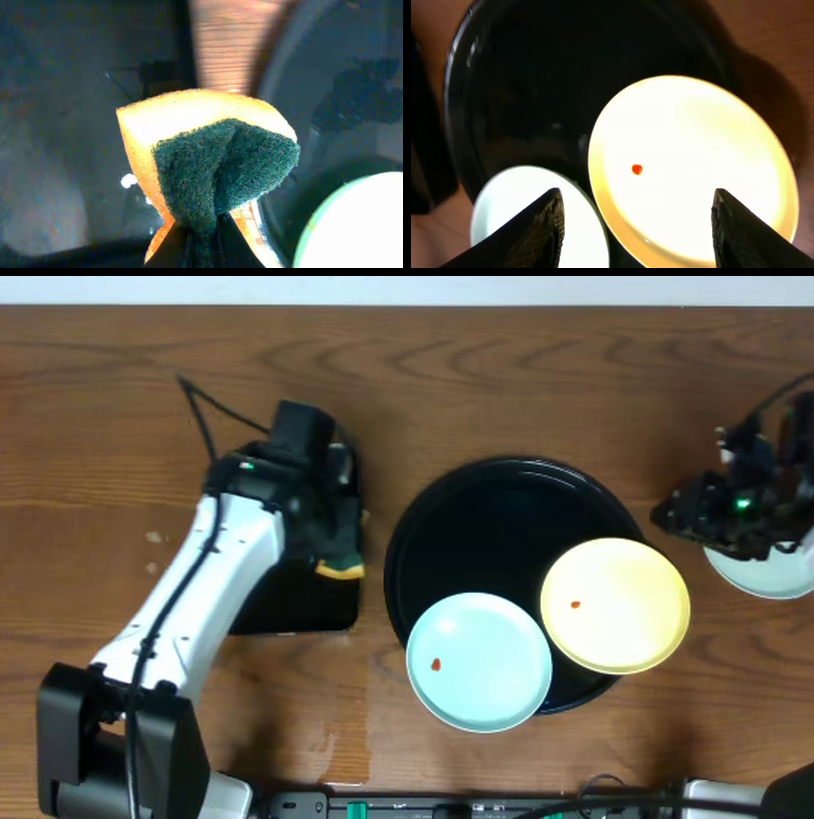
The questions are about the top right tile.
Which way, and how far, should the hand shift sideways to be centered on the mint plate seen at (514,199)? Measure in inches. That's 5.9 inches left.
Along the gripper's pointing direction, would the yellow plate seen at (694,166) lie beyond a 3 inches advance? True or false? true
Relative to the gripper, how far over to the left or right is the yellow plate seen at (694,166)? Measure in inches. Probably 2.1 inches right.
